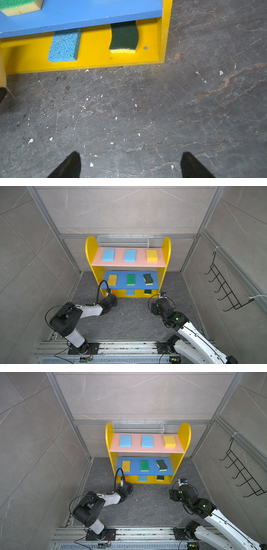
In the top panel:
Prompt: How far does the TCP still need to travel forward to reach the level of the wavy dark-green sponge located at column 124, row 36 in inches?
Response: ~10.5 in

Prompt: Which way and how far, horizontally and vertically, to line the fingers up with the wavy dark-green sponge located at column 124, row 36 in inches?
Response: 0.5 in to the left; 1.5 in up

